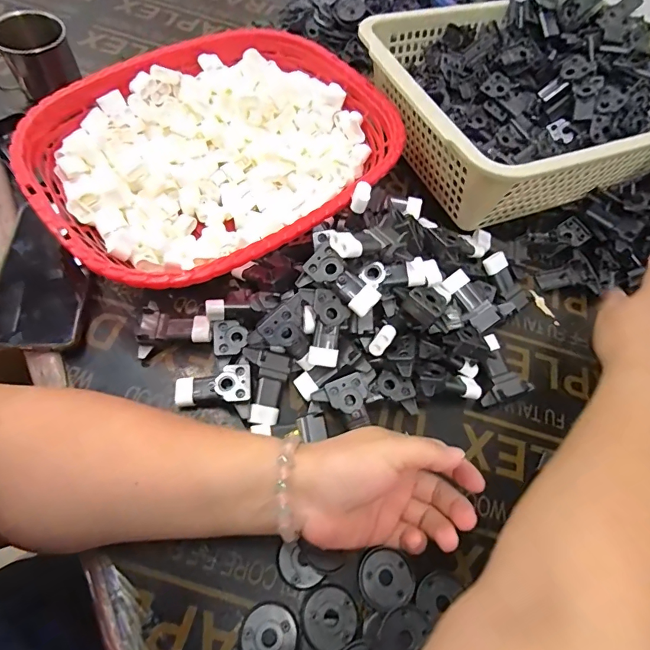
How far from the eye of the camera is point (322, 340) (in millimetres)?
364

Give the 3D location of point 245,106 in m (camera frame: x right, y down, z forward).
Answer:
(-0.087, -0.240, 0.458)

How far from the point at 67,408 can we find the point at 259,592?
198 millimetres

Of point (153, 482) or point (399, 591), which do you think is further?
point (399, 591)

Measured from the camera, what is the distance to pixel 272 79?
18.90 inches

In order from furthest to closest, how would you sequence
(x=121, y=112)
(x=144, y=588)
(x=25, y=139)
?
(x=121, y=112)
(x=25, y=139)
(x=144, y=588)

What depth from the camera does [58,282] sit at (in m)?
0.393

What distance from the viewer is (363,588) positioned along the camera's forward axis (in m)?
0.320

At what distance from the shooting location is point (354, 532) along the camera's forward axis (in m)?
0.286

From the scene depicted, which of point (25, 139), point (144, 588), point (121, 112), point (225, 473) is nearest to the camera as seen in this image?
point (225, 473)

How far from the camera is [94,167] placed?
405 millimetres

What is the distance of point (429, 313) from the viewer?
1.196 ft

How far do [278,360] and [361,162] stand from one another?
24.3cm

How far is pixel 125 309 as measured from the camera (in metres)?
0.406

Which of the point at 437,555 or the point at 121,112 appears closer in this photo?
the point at 437,555

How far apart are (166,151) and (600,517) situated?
486 mm

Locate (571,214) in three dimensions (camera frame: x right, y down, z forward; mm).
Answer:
(295, -132, 498)

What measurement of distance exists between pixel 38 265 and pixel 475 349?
0.421 m

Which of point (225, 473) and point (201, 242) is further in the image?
point (201, 242)

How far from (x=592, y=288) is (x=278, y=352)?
1.174 ft

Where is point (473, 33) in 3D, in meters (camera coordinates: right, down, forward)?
(0.190, -0.375, 0.536)

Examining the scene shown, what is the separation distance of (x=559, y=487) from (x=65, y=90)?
1.752 feet

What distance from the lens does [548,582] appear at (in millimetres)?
215
